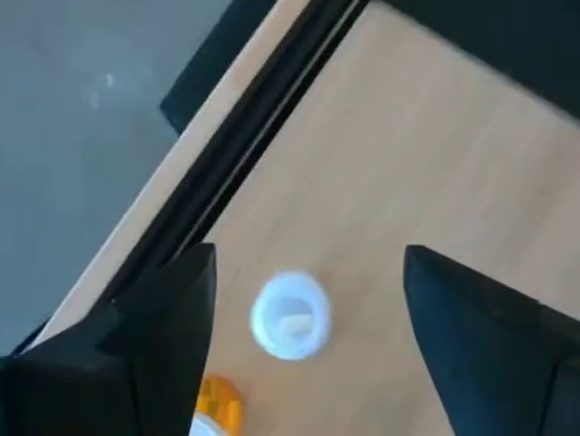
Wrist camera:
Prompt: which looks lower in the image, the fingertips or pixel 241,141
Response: The fingertips.

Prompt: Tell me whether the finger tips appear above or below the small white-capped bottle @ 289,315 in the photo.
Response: Above.

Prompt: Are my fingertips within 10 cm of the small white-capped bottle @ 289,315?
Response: Yes.

